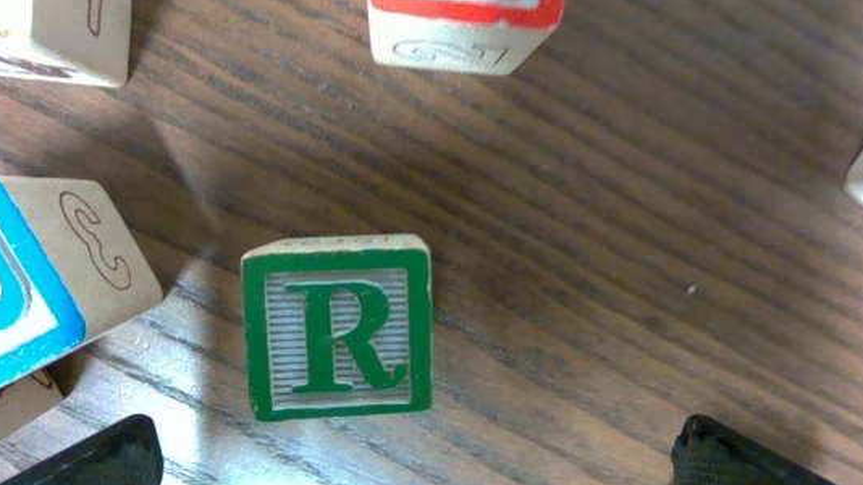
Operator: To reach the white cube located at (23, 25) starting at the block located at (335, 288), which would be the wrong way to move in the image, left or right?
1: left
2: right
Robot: 2
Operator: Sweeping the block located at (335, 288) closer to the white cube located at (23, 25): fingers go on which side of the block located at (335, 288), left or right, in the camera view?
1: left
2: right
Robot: 2
